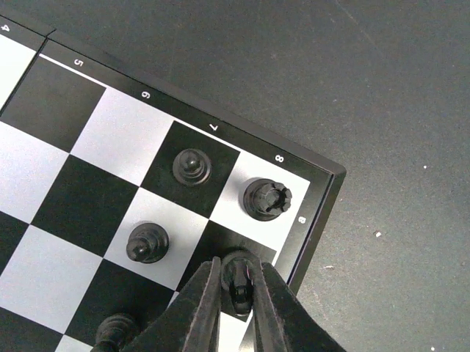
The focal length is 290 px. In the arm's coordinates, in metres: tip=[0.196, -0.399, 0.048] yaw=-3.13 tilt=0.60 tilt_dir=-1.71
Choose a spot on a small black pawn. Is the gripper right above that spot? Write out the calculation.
Small black pawn: at (149, 241)
Going straight down, the gripper lands at: (238, 277)
Offset right in the picture ~ -0.030 m
Offset up in the picture ~ 0.011 m
Picture right, in the arm's axes = (cos(yaw), sin(yaw)) = (cos(-3.13), sin(-3.13)) = (-1.000, -0.012)
Picture up, in the arm's axes = (-sin(yaw), cos(yaw)) = (0.012, -1.000)
Move = offset right * picture right + offset up * picture up = -0.030 * (-1.000, -0.012) + 0.011 * (0.012, -1.000) = (0.030, -0.011) m
Target = tip + move = (0.196, -0.399) + (0.030, -0.011) = (0.226, -0.410) m
Distance to move = sqrt(0.030**2 + (-0.011)**2) = 0.032 m
Lined up (within 0.02 m)? 0.032 >= 0.02, so no
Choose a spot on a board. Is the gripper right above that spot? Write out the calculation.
Board: at (95, 131)
Going straight down, the gripper lands at: (238, 277)
Offset right in the picture ~ -0.057 m
Offset up in the picture ~ 0.055 m
Picture right, in the arm's axes = (cos(yaw), sin(yaw)) = (cos(-3.13), sin(-3.13)) = (-1.000, -0.012)
Picture up, in the arm's axes = (-sin(yaw), cos(yaw)) = (0.012, -1.000)
Move = offset right * picture right + offset up * picture up = -0.057 * (-1.000, -0.012) + 0.055 * (0.012, -1.000) = (0.058, -0.054) m
Target = tip + move = (0.196, -0.399) + (0.058, -0.054) = (0.254, -0.453) m
Distance to move = sqrt(0.058**2 + (-0.054)**2) = 0.079 m
Lined up (within 0.02 m)? 0.079 >= 0.02, so no
